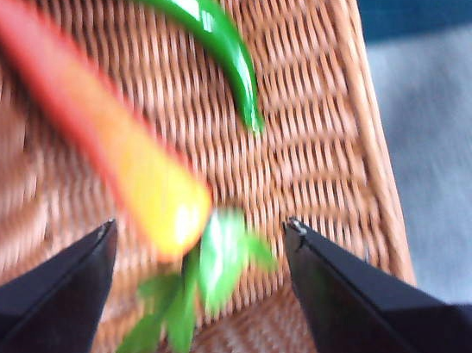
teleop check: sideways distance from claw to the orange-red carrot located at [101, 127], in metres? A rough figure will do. 0.05 metres left
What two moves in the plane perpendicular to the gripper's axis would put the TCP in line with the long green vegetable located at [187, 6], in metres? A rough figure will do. 0.01 metres left, 0.07 metres up
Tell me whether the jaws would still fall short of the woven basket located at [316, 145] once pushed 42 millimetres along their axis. yes
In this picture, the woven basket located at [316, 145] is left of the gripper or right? right
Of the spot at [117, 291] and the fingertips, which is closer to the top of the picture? the fingertips
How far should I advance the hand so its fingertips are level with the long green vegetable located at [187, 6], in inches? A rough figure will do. 4 inches
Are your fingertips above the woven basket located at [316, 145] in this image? no
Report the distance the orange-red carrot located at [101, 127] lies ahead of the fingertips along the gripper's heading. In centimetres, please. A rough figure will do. 5 centimetres
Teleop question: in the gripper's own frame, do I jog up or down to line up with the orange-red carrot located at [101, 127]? up
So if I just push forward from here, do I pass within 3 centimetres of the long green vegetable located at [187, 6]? no
